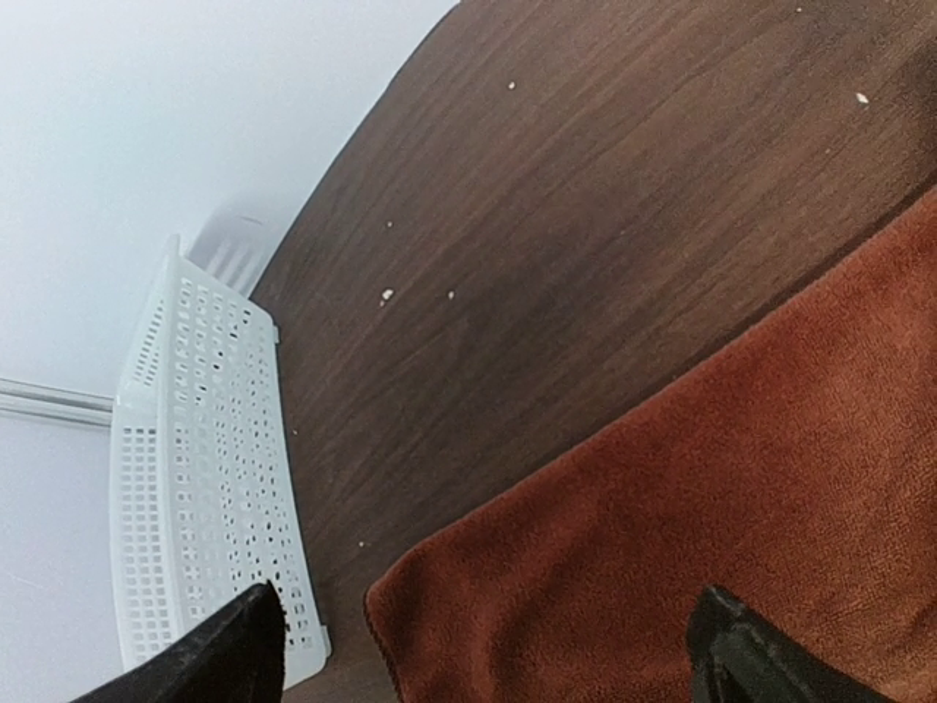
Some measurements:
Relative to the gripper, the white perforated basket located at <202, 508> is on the left.
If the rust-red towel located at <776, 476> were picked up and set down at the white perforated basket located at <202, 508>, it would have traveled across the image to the left.
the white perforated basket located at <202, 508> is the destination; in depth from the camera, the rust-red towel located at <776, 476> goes farther
